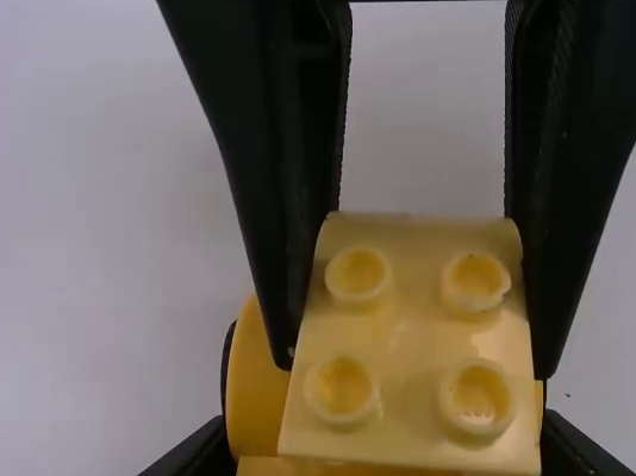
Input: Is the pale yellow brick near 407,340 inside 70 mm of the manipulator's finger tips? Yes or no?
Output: yes
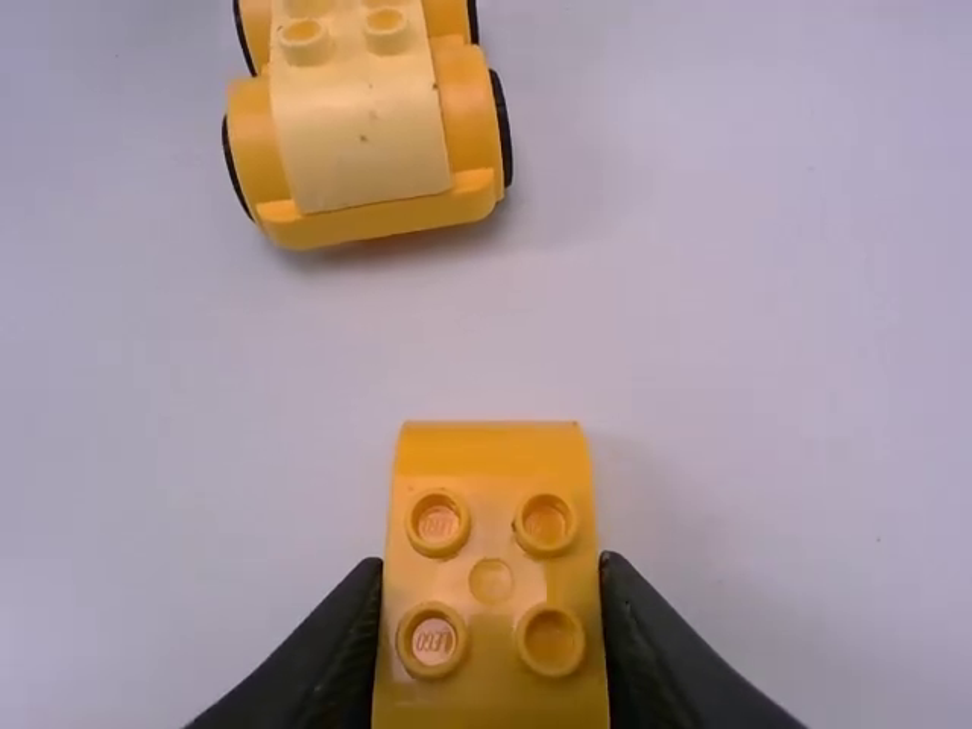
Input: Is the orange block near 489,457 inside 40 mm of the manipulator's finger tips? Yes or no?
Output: yes
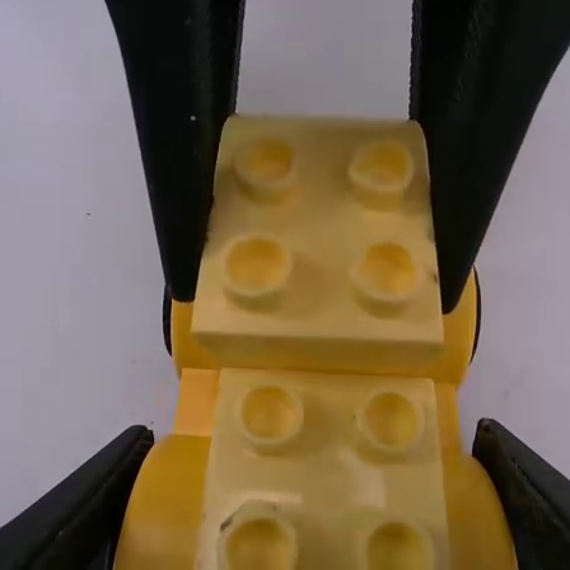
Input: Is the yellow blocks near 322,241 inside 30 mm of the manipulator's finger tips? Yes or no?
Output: no
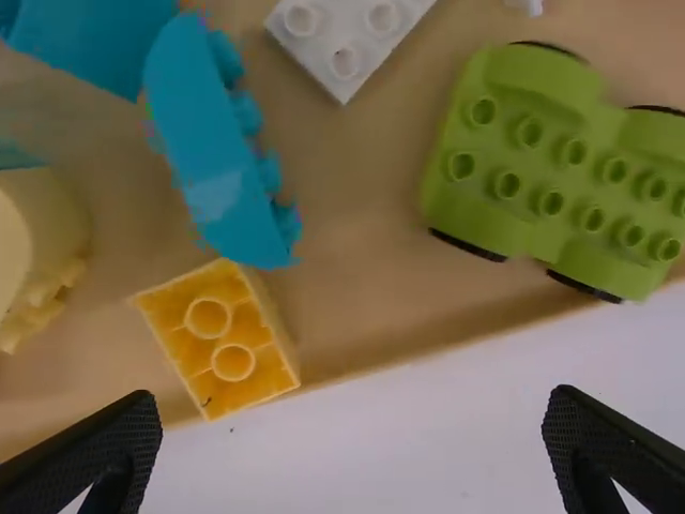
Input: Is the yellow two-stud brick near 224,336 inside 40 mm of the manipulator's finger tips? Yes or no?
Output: no
